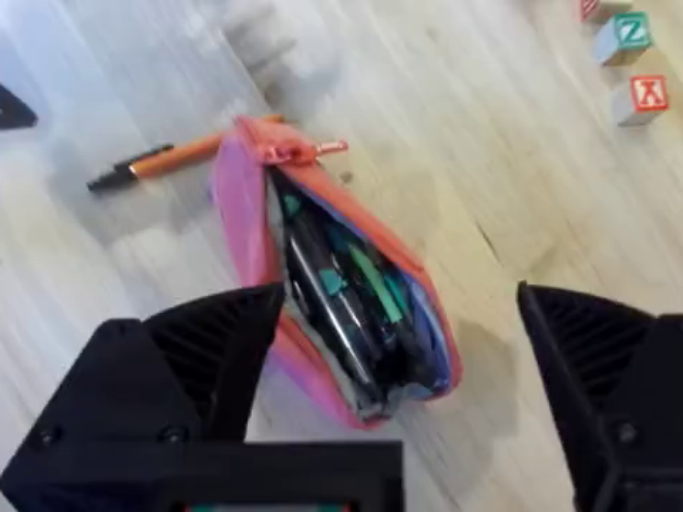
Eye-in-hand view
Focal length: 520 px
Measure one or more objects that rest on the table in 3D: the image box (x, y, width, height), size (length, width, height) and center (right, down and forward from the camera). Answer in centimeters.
1. pink pencil case: [212, 117, 250, 311], [20.3, 10.2, 9.7], [-0.7, 1.2, 34.7] cm
2. wooden letter block: [612, 75, 57, 52], [3.3, 3.3, 3.1], [24.1, -12.5, 40.3] cm
3. wooden letter block: [595, 11, 57, 54], [3.4, 3.1, 3.0], [23.1, -17.8, 40.9] cm

